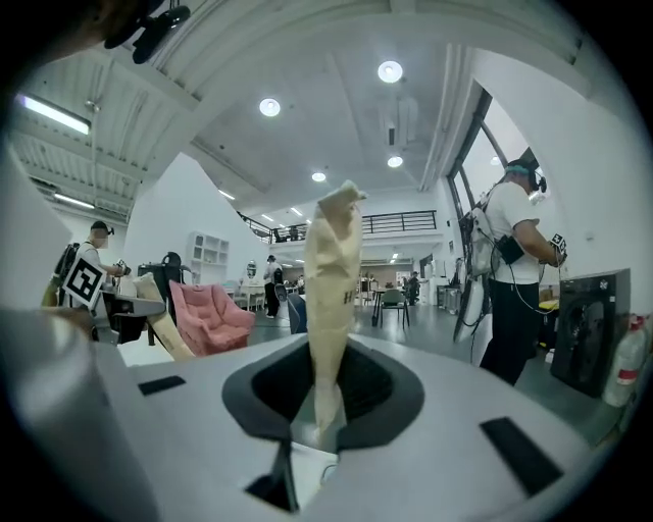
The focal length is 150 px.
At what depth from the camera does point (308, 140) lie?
461.5cm

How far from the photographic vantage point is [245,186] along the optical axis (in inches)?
270.40

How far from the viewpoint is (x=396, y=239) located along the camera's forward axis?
550.5 cm

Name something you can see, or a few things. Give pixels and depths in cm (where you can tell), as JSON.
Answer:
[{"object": "pink armchair", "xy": [208, 316], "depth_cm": 126.7}, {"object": "person", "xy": [515, 266]}]

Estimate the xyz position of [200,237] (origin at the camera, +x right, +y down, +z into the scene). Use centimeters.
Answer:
(-273.8, -48.6, 281.0)

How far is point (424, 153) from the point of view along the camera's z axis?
420.8 centimetres

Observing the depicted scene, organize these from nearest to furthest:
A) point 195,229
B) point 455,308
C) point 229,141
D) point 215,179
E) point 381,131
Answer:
1. point 195,229
2. point 455,308
3. point 381,131
4. point 229,141
5. point 215,179

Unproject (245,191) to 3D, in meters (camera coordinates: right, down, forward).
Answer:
(-4.284, -3.641, 7.291)

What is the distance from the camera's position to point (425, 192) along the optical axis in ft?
18.059

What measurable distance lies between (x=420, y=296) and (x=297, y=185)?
7.705 metres

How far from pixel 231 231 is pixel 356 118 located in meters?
5.008

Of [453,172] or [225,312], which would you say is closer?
[225,312]

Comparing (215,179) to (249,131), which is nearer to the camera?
(249,131)

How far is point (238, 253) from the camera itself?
400.5 centimetres

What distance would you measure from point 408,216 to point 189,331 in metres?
6.852

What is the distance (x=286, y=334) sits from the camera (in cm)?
242.9

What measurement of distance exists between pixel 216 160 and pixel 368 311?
816.6cm

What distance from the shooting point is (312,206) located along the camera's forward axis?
838.3cm
